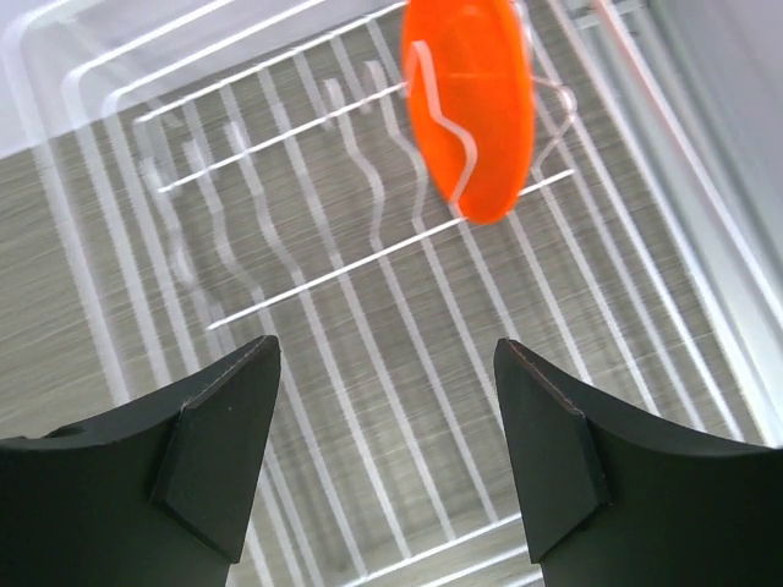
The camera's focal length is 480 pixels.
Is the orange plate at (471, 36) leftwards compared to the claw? Nope.
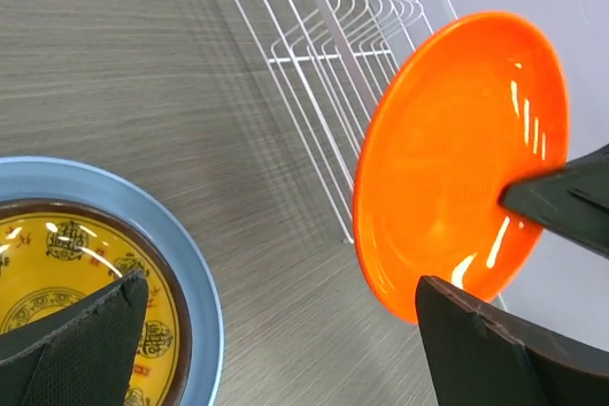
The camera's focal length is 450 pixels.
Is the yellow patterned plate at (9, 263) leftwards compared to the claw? Yep.
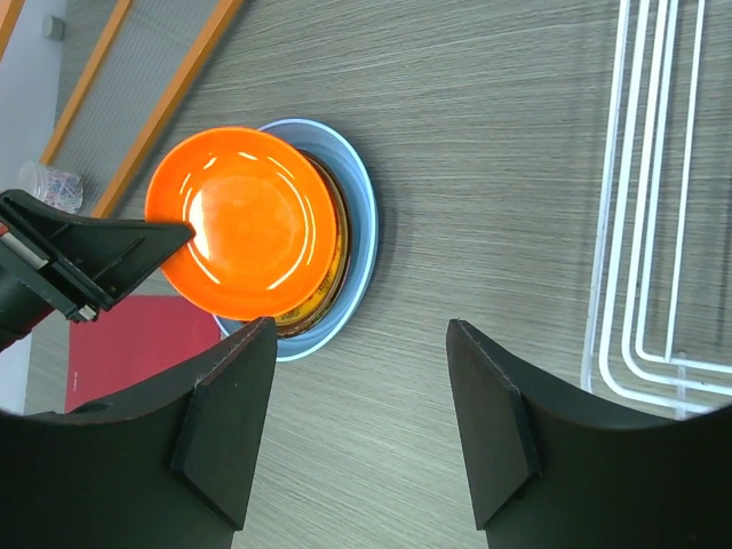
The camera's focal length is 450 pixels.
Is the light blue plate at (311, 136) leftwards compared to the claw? Yep.
